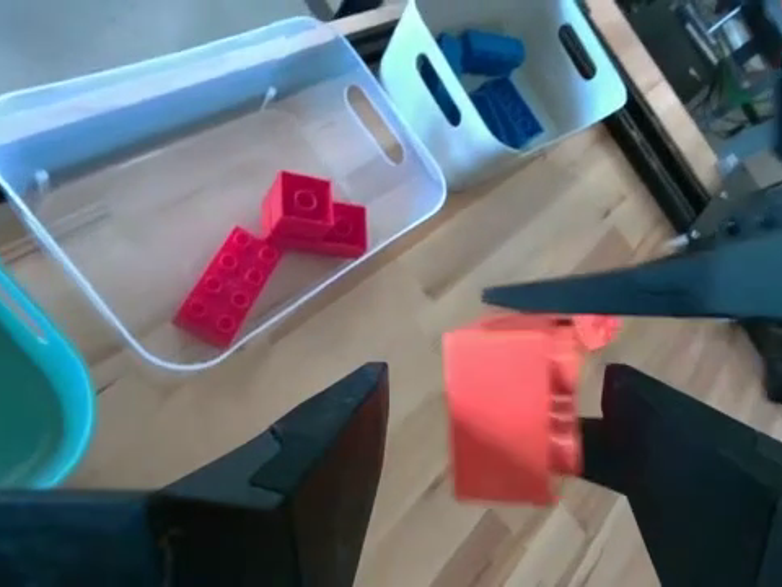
> Is a rightward move in the image the correct choice for getting from the red block seen at [220, 299] to the blue block seen at [492, 51]?
Yes.
> Turned a quarter turn clockwise, would the red block seen at [220, 299] sit above the blue block seen at [492, 51] in the picture?
Yes.
> Which side should I shove the teal bin seen at [15, 398] from, right or left, so it slides out of the frame across the closer side edge?
Right.
> Which side of the frame, left or right, holds the teal bin seen at [15, 398]?
Left.
